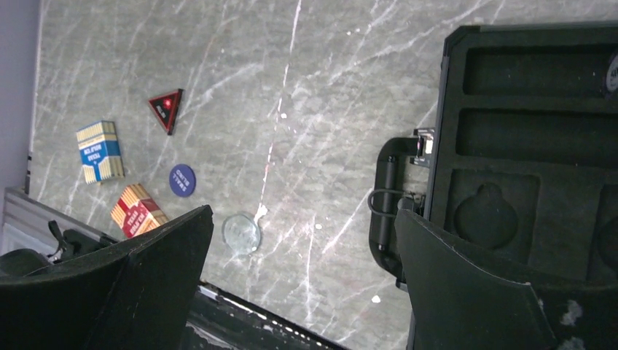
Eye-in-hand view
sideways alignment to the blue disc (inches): left 7.4
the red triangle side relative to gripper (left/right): left
